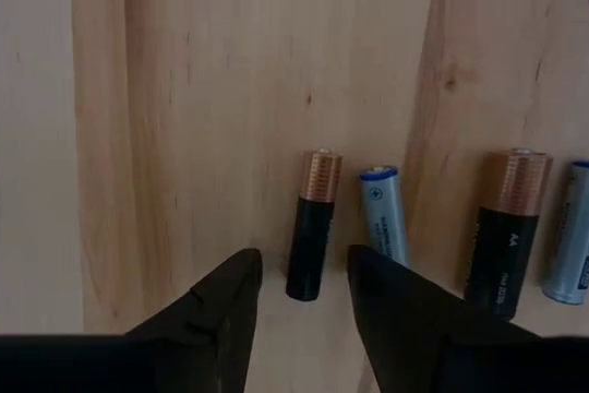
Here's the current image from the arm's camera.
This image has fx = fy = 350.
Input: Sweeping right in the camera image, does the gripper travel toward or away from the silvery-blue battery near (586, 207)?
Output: toward
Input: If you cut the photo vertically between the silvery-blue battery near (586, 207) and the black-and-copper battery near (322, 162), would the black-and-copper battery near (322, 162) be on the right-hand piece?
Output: no
